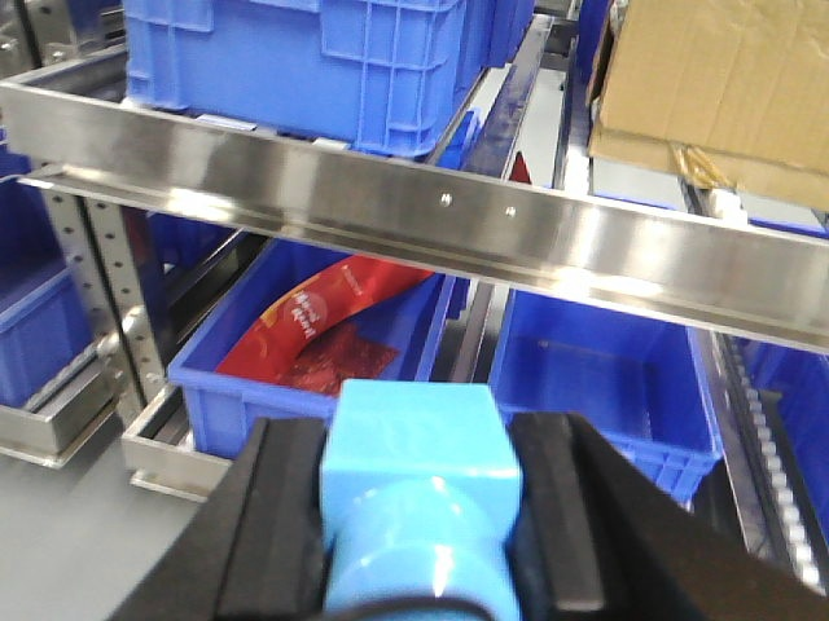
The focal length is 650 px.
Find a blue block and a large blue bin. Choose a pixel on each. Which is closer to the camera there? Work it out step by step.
Blue block: at (421, 472), depth ≈ 9.3 cm
Large blue bin: at (226, 404), depth ≈ 92.0 cm
Compare the depths: 9.3 < 92.0
Answer: blue block
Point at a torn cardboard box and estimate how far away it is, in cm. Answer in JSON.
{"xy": [723, 78], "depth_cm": 59.8}
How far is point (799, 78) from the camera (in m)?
0.578
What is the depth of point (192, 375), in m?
0.891
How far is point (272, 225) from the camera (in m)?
0.637
